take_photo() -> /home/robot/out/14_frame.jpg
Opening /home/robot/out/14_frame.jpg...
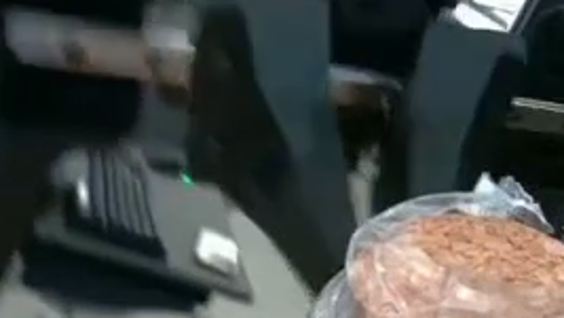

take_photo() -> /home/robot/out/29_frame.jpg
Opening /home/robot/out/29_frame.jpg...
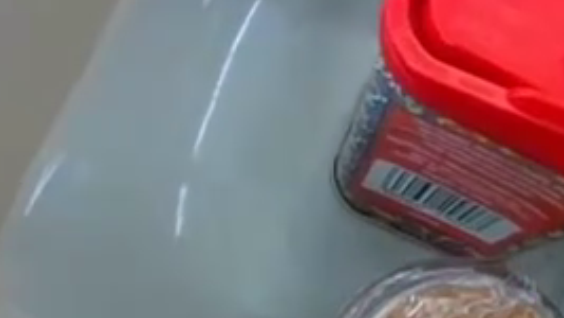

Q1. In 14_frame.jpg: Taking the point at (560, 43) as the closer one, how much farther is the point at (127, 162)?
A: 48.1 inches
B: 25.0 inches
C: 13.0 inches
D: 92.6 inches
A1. A

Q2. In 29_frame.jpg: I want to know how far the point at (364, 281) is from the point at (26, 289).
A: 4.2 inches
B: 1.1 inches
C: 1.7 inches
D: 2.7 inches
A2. D

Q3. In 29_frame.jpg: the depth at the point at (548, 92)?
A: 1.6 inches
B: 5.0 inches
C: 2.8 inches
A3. C

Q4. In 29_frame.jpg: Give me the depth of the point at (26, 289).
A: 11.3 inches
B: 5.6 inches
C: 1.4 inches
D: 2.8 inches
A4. B

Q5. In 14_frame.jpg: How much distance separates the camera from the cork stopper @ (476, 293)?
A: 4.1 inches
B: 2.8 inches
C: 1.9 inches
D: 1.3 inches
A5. B

